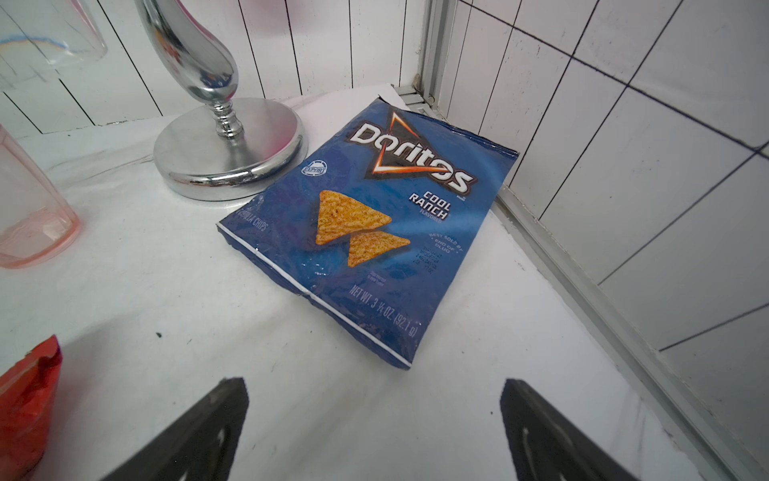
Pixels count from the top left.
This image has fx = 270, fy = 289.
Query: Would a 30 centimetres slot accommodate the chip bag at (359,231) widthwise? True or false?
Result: True.
